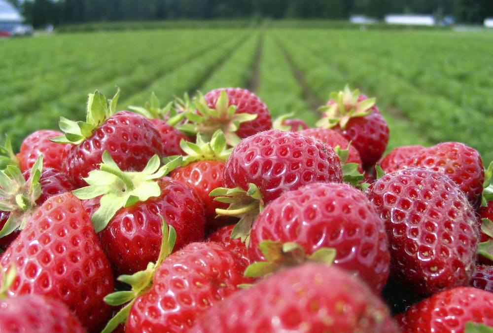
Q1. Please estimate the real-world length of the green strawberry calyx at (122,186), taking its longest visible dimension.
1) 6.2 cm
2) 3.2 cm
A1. 2

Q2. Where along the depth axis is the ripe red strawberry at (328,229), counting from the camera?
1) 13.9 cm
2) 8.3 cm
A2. 1

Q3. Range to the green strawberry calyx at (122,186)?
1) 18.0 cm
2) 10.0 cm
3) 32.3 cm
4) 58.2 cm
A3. 1

